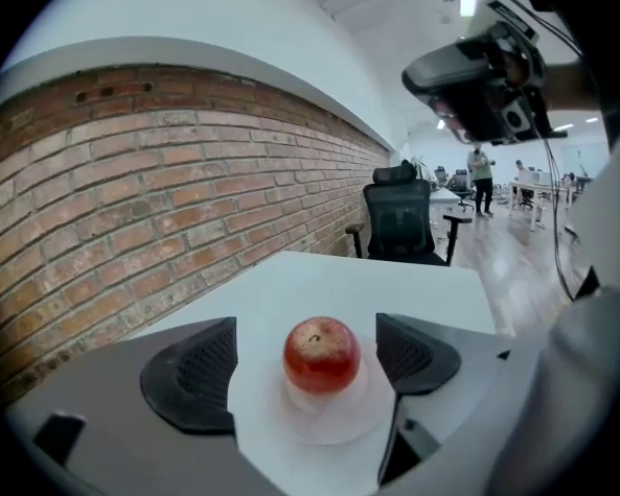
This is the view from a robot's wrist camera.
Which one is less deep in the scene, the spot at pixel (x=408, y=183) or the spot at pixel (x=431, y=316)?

spot at pixel (x=431, y=316)

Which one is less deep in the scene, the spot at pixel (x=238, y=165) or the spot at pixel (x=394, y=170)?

spot at pixel (x=238, y=165)

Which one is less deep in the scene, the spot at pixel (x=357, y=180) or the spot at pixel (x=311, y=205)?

spot at pixel (x=311, y=205)

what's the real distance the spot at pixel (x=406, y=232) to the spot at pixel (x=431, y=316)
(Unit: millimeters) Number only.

1013

